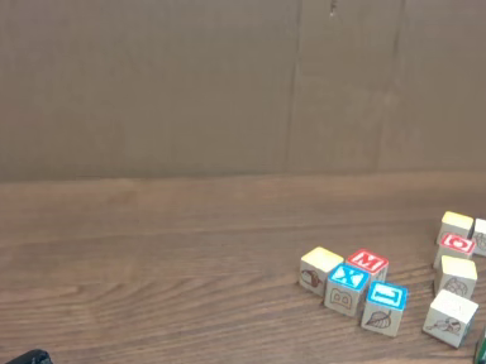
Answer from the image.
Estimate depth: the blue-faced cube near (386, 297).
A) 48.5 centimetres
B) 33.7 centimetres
B) 33.7 centimetres
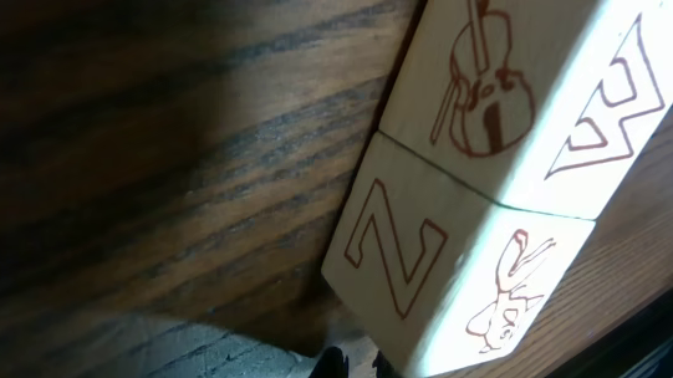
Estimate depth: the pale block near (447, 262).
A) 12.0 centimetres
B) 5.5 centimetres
B) 5.5 centimetres
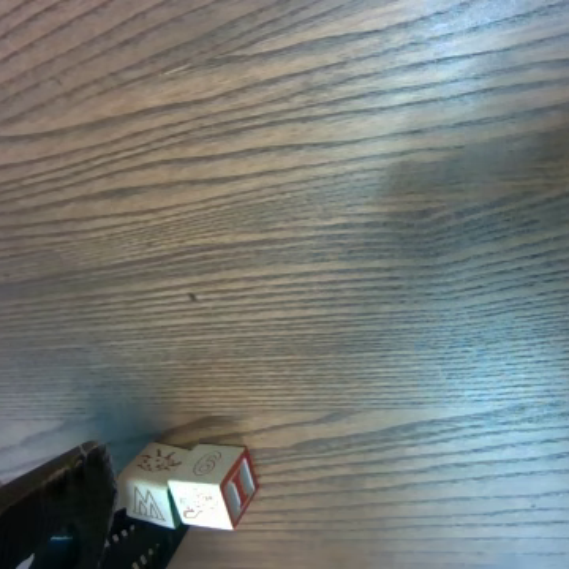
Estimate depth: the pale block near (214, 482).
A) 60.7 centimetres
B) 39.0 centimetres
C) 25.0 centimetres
C) 25.0 centimetres
